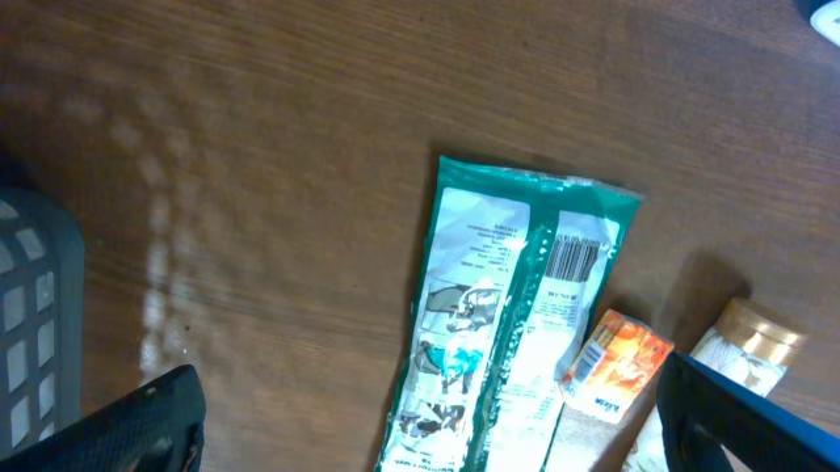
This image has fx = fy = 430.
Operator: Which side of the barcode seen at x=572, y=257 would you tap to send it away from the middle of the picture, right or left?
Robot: left
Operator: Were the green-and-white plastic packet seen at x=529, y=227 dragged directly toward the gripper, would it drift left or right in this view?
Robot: left
